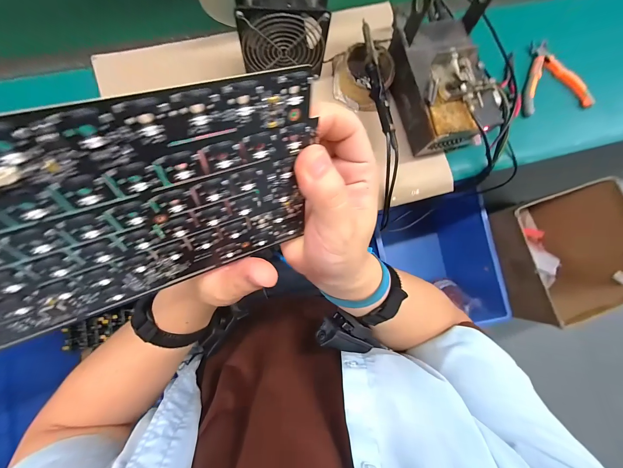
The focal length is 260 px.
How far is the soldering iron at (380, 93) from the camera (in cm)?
39.1
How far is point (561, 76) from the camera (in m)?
0.470
